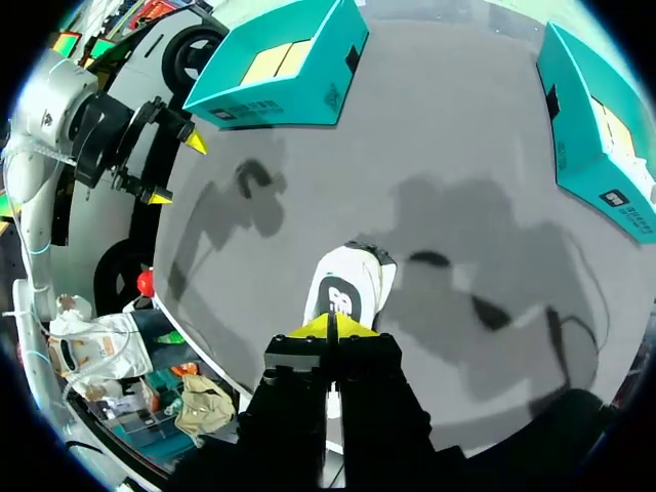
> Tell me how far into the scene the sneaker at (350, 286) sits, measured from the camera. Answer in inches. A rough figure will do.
9
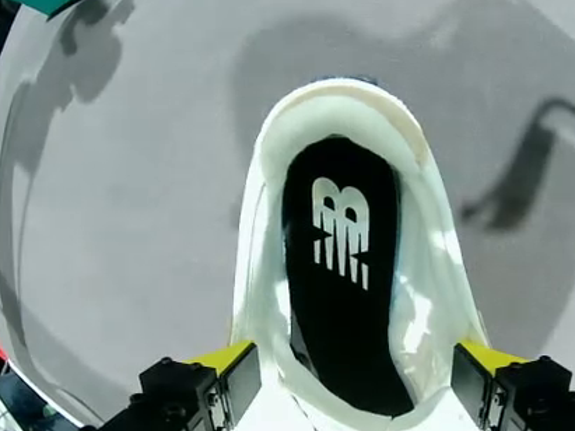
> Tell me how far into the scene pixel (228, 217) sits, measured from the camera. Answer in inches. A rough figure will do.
8
